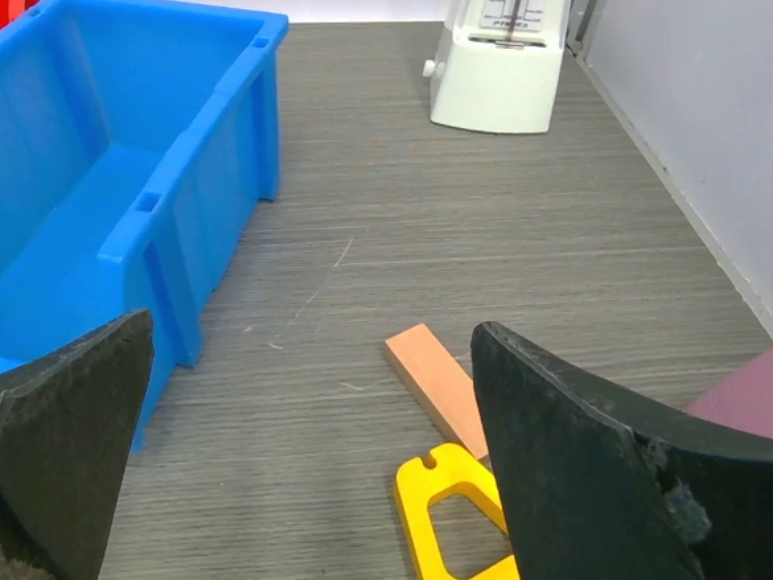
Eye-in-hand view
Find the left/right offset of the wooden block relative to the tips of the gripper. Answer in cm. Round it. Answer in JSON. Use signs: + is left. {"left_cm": -6}
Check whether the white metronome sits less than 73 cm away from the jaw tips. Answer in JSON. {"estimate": true}
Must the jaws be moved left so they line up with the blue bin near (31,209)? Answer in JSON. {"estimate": true}
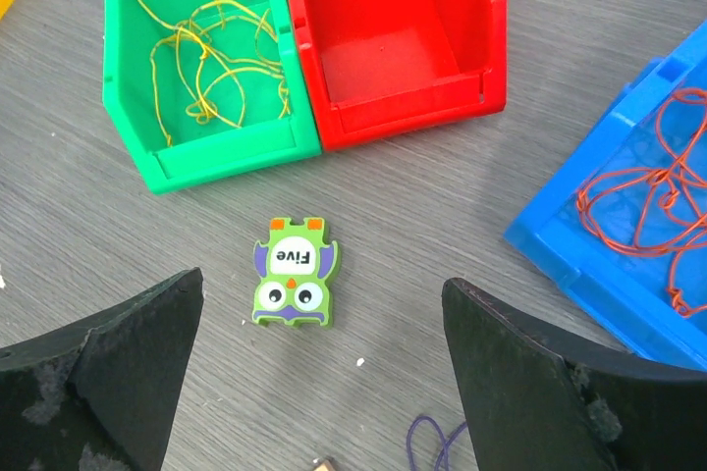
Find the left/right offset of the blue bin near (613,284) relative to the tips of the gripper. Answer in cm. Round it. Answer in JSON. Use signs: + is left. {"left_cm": -14}
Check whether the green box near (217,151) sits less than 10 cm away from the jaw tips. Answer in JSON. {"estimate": false}
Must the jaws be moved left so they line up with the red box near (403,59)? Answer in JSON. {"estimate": false}
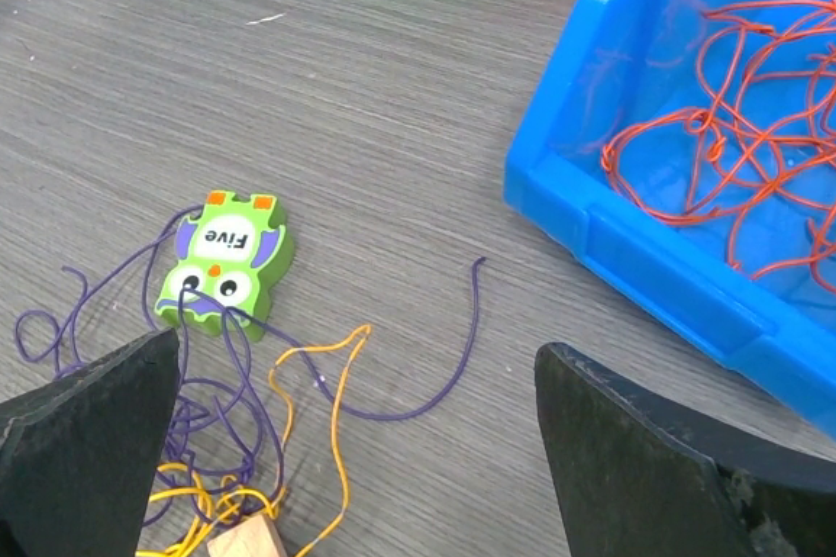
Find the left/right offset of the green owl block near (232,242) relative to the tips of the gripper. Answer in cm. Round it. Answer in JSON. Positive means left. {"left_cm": 6}
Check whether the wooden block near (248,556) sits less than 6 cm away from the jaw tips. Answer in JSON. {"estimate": false}
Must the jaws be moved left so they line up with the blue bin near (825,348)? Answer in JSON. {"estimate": false}
